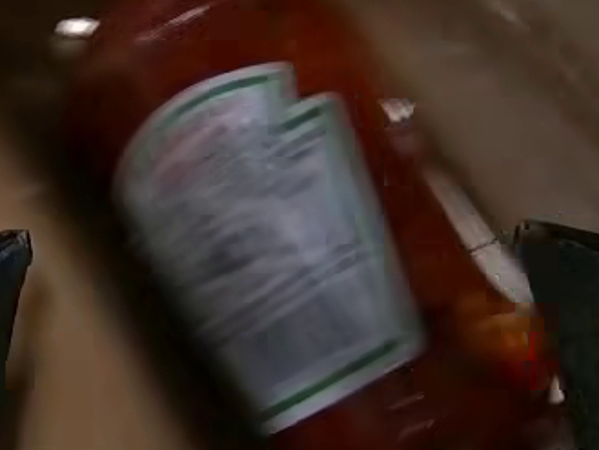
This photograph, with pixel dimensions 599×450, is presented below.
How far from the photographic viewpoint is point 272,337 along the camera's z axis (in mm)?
118

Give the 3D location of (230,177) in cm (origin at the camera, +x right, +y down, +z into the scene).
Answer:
(-1.2, -0.8, 11.9)

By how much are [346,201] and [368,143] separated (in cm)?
1.1

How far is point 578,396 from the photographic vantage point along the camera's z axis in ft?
0.314

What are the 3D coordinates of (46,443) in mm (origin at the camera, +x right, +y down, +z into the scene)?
(-34, 30, 96)

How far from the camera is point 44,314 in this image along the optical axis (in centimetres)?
11.0

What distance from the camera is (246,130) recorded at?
11.7 cm

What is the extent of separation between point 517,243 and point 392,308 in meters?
0.021

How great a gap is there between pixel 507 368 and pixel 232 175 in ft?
0.167

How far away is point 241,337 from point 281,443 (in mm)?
18

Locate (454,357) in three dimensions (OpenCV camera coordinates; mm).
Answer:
(23, 20, 115)

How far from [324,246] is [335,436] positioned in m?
0.029

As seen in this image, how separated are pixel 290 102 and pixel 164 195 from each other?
0.088 feet

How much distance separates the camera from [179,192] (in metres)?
0.122

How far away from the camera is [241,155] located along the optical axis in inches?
4.64

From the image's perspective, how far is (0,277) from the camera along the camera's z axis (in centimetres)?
8.9

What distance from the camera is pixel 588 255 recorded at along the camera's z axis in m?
0.092

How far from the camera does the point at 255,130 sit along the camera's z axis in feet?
0.384
